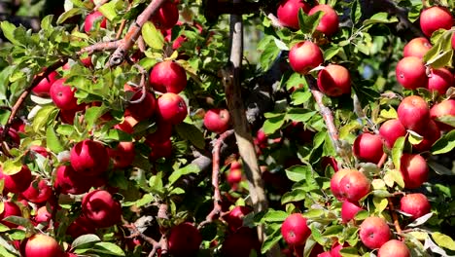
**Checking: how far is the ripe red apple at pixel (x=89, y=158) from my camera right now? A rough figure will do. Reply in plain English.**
It's roughly 2.2 meters from the lens.

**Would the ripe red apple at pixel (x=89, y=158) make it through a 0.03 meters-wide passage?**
nope

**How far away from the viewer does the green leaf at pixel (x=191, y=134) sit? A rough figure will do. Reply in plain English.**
The green leaf at pixel (x=191, y=134) sits about 2.4 meters away.

